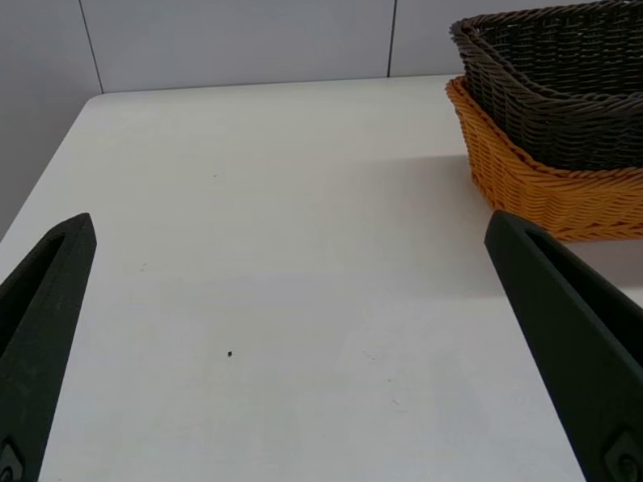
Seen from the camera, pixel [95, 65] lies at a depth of 64 cm.
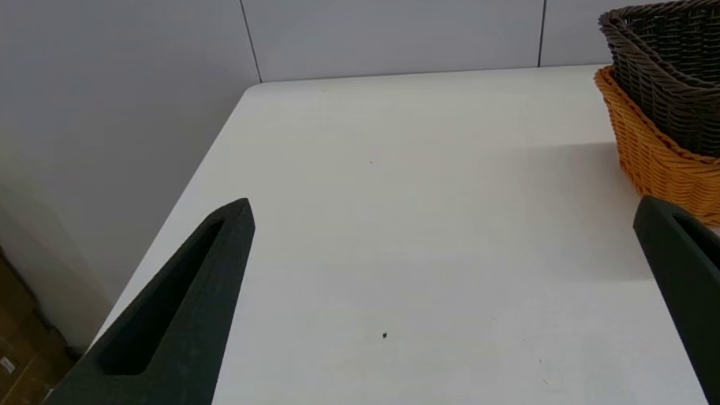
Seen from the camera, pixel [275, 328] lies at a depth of 38 cm.
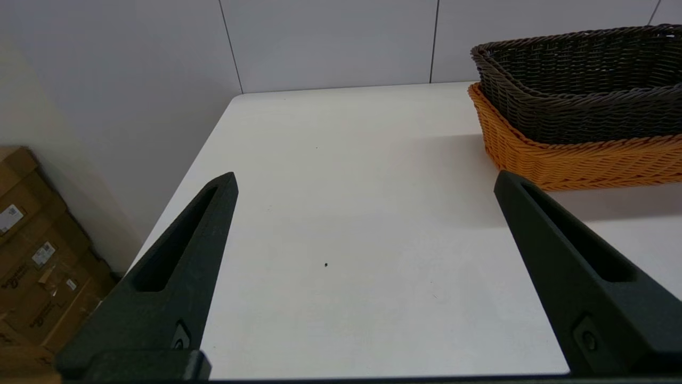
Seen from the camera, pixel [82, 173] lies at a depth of 80 cm.
